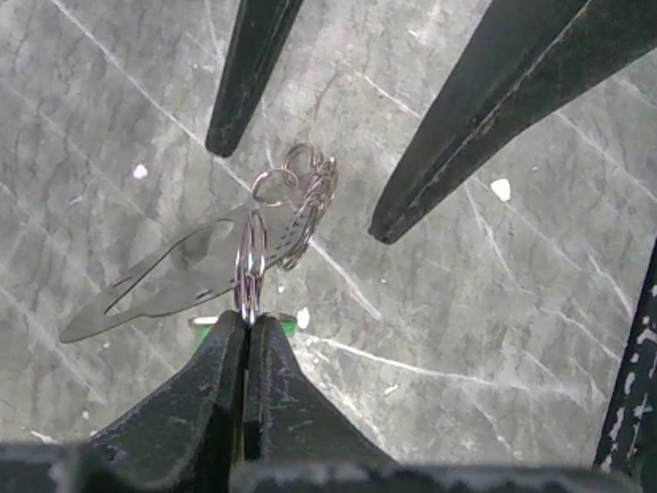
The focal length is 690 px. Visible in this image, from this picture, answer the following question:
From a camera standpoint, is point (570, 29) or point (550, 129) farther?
point (550, 129)

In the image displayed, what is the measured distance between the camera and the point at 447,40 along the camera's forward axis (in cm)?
32.5

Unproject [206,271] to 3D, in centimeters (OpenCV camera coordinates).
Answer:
(-5.2, 1.1, 28.7)

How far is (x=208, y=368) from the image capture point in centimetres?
10.7

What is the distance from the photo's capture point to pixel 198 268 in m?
0.287

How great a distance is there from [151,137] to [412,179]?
0.189 m

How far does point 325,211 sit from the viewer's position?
0.298 m

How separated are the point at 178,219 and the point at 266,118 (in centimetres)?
6.1

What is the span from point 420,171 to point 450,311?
0.169m

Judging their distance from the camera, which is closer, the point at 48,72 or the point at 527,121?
the point at 527,121

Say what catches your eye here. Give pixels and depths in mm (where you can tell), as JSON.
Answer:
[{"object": "keys", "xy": [277, 321]}, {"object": "keyring", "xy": [314, 198]}, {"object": "flat metal blade", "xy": [157, 286], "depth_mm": 283}]

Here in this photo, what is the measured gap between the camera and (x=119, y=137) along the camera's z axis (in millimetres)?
295

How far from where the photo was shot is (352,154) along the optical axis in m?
0.306

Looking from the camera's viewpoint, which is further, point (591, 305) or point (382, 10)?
point (382, 10)

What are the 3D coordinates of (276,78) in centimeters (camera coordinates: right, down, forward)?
(-2.4, -7.6, 31.0)

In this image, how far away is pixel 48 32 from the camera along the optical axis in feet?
0.991

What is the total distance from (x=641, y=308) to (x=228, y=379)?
0.253 metres

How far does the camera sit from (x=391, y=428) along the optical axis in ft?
0.925
